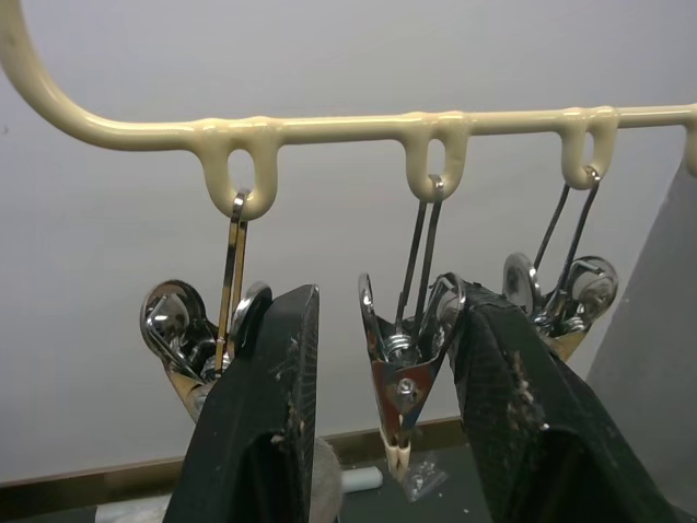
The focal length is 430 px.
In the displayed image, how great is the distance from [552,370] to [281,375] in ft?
0.14

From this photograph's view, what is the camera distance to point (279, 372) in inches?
2.60

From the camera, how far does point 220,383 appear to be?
6.7 cm

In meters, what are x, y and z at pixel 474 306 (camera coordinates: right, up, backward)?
(0.024, -0.009, -0.084)

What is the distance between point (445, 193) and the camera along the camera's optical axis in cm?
13.6

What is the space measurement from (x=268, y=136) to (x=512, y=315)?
68 millimetres

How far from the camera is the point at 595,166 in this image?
146 mm

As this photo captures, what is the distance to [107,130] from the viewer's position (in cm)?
10.0

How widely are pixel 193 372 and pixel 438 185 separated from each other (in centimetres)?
8.7

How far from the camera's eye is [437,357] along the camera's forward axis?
0.09m

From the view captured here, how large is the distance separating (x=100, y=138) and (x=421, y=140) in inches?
3.07

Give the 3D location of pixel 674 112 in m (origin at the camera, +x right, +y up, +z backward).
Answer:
(0.111, 0.051, -0.145)

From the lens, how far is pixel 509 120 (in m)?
0.12

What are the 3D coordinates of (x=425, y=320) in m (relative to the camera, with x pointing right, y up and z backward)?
(0.016, -0.012, -0.091)

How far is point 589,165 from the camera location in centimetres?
15.1

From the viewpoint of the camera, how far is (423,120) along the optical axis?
11.2 centimetres

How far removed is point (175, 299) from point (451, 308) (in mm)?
67
